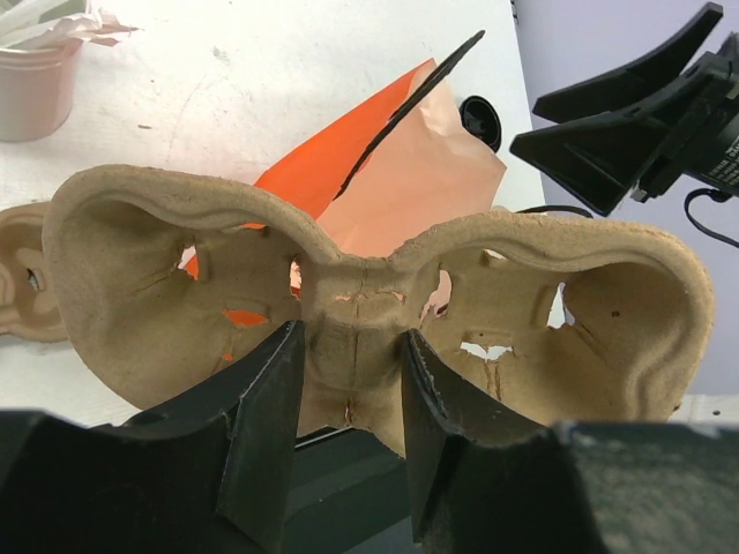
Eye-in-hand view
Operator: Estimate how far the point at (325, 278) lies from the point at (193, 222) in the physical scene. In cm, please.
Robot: roughly 4.2cm
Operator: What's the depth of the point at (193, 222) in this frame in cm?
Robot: roughly 13.4cm
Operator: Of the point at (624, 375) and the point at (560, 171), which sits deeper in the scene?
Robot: the point at (560, 171)
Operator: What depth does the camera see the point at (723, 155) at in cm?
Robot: roughly 26.4cm
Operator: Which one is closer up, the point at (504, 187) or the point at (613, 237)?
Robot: the point at (613, 237)
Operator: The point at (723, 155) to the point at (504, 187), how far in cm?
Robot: roughly 54.4cm
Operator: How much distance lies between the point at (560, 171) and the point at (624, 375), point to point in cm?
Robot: roughly 19.2cm
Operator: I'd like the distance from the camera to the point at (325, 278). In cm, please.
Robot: roughly 14.0cm
